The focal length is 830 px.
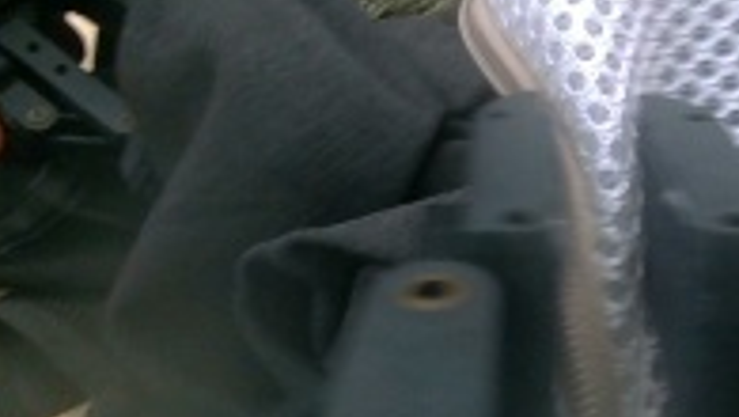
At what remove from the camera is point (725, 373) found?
0.243 feet

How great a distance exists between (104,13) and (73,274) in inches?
3.22

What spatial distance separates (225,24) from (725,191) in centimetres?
10.5

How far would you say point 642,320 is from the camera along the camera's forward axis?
88mm

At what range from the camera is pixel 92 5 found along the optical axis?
26.8cm

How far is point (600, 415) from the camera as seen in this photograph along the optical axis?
0.288 ft

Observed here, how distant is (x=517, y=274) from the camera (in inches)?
2.88

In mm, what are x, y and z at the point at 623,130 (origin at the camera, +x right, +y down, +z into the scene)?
(31, -9, 96)

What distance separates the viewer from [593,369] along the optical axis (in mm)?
88

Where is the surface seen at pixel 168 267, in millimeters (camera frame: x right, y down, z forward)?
(-36, 10, 165)

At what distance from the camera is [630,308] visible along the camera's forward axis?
0.290ft

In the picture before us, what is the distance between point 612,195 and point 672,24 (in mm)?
54

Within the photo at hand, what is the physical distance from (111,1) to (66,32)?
0.053 feet

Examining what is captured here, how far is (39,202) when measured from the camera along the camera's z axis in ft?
0.90

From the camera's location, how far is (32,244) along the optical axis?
0.925 ft

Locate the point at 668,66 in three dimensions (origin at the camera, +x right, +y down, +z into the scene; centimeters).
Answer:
(4.9, -2.3, 12.7)

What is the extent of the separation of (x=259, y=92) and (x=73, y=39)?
141 millimetres
